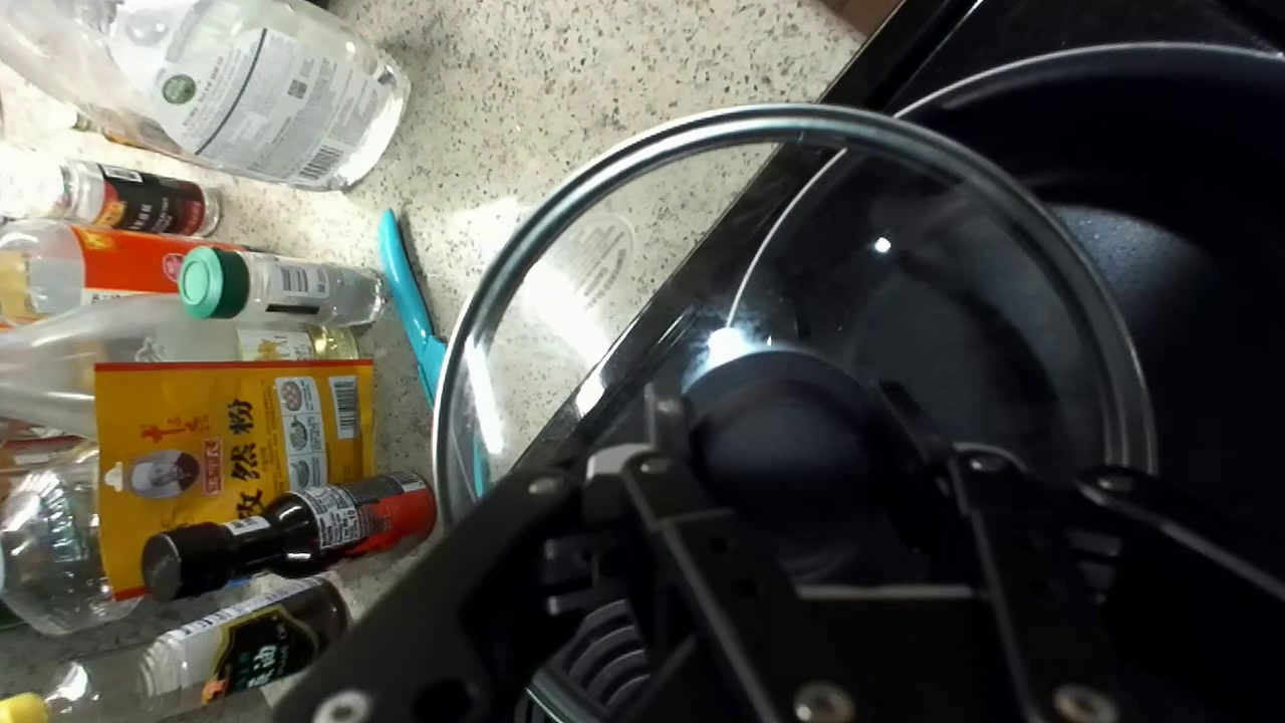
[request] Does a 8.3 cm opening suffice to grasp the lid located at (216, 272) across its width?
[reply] Yes.
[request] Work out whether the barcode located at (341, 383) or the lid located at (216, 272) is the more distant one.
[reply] The barcode.
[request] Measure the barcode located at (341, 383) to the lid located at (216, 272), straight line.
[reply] 10.9 cm.
